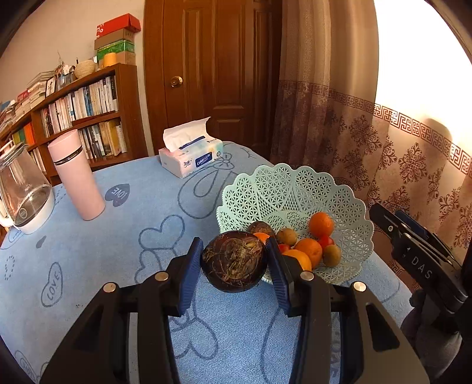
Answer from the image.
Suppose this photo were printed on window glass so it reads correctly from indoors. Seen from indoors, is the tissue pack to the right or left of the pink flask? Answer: Right
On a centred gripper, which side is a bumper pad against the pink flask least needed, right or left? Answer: Right
